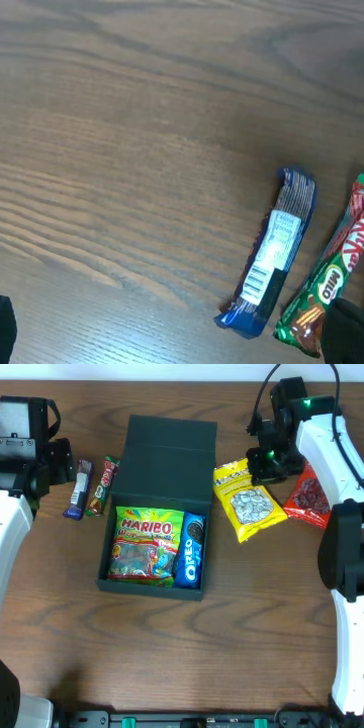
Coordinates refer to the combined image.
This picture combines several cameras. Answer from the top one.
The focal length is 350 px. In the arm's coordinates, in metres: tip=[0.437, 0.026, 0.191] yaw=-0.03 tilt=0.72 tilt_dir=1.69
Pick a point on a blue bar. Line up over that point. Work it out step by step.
Blue bar: at (275, 251)
Going straight down, the gripper lands at: (194, 296)
Gap right in the image ≈ 0.062 m
Gap up in the image ≈ 0.033 m
Image right, in the arm's axes = (cos(yaw), sin(yaw)) = (cos(-0.03), sin(-0.03)) = (1.000, -0.030)
Image up, in the arm's axes = (-sin(yaw), cos(yaw)) = (0.030, 1.000)
Move = gap right × image right + gap up × image up = 0.062 × (1.000, -0.030) + 0.033 × (0.030, 1.000) = (0.063, 0.031) m
Goal = tip + move = (0.437, 0.026) + (0.063, 0.031) = (0.500, 0.057) m
Distance to move = √(0.063² + 0.031²) = 0.070 m
Lined up before the move (within 0.02 m)? 0.070 ≥ 0.02, so no
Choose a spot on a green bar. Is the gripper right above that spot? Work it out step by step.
Green bar: at (339, 262)
Going straight down, the gripper lands at: (194, 296)
Gap right in the image ≈ 0.106 m
Gap up in the image ≈ 0.024 m
Image right, in the arm's axes = (cos(yaw), sin(yaw)) = (cos(-0.03), sin(-0.03)) = (1.000, -0.030)
Image up, in the arm's axes = (-sin(yaw), cos(yaw)) = (0.030, 1.000)
Move = gap right × image right + gap up × image up = 0.106 × (1.000, -0.030) + 0.024 × (0.030, 1.000) = (0.107, 0.021) m
Goal = tip + move = (0.437, 0.026) + (0.107, 0.021) = (0.544, 0.047) m
Distance to move = √(0.107² + 0.021²) = 0.109 m
Lined up (within 0.02 m)? 0.109 ≥ 0.02, so no
